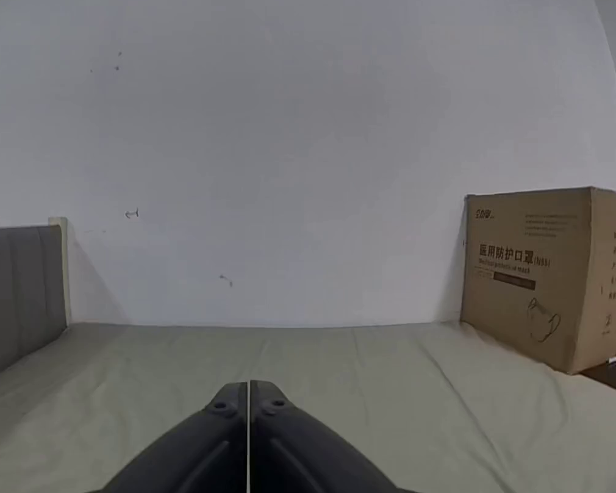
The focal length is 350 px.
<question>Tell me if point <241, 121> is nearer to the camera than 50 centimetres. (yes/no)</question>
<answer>No</answer>
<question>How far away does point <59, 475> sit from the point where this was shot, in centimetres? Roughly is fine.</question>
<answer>The depth is 34 centimetres.</answer>
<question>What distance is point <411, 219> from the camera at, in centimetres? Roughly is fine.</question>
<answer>I'd estimate 126 centimetres.</answer>
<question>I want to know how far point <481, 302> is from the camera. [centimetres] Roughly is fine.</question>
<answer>120 centimetres, roughly.</answer>
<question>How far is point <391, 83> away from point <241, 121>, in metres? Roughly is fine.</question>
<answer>Just about 0.58 metres.</answer>
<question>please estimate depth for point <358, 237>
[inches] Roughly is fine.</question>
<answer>Approximately 48 inches.</answer>
